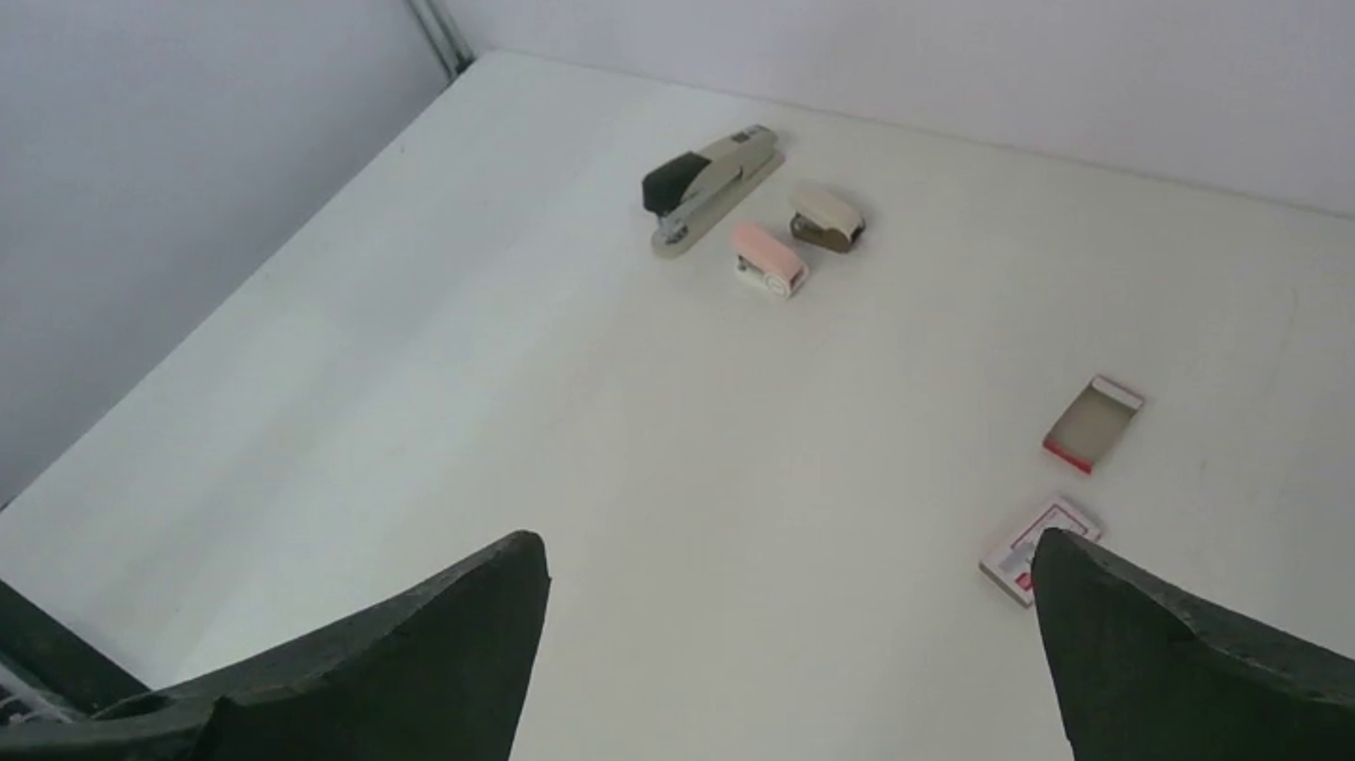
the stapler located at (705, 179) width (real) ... 66 millimetres
